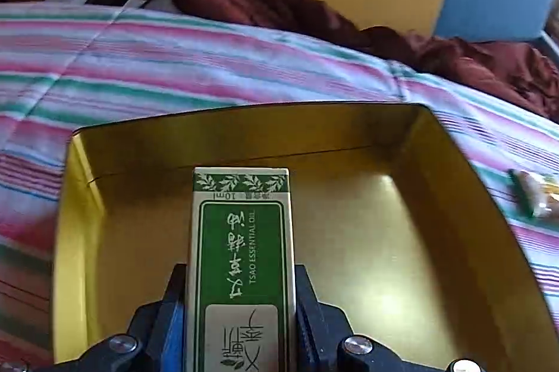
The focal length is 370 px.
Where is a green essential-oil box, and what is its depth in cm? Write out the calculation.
Pixel: (239, 286)
Edge pixels: (188, 281), (294, 281)
Apparent size = 294 − 188 = 106 px
Physical size ≈ 3.0 cm
Depth = focal length × physical size ÷ apparent size = 370 × 3.0 ÷ 106 = 10.5 cm
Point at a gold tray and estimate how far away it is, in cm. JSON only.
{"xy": [447, 238], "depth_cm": 24.8}
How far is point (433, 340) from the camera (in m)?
0.199
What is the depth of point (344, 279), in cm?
22.5
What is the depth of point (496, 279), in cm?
20.6
